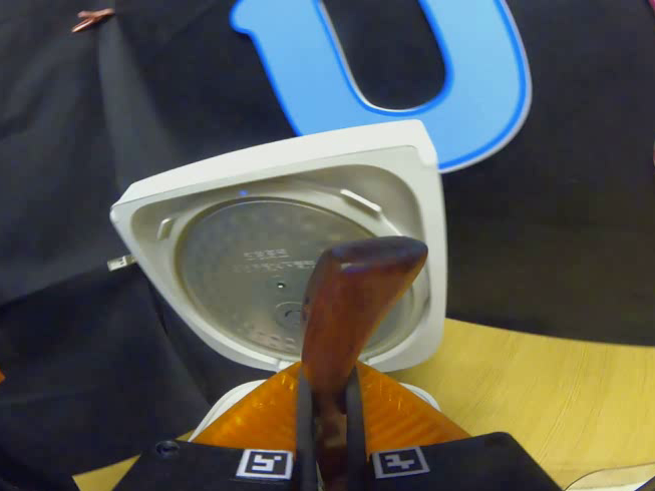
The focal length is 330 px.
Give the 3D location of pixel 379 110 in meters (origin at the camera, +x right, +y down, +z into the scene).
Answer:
(0.057, -0.161, 0.309)

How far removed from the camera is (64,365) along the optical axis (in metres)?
0.512

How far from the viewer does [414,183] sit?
0.531 ft

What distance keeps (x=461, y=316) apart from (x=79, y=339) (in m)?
0.806

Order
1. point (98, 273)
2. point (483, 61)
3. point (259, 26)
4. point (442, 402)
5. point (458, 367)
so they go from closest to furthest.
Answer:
point (483, 61), point (259, 26), point (442, 402), point (458, 367), point (98, 273)

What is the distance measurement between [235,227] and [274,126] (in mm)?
279

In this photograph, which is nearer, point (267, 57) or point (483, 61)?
point (483, 61)

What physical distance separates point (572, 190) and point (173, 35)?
2.161 ft

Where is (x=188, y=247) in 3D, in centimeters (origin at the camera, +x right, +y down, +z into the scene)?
(-10.8, 0.3, 23.3)

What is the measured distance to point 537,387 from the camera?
366 mm

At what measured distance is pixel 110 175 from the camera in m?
0.634

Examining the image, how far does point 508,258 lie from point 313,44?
14.46 inches

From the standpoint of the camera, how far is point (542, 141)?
0.233 metres

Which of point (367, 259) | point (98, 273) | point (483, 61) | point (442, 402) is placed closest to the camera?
point (367, 259)

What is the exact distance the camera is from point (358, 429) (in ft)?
0.283

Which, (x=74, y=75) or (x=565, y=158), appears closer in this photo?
(x=565, y=158)

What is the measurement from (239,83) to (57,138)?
506 mm

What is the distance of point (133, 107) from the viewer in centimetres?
58.1

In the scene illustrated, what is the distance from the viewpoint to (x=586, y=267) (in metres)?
0.294

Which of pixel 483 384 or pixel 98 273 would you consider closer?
pixel 483 384

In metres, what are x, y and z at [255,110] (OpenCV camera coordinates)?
(-0.107, -0.225, 0.427)

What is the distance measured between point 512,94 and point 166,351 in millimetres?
882

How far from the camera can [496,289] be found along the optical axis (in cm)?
40.8
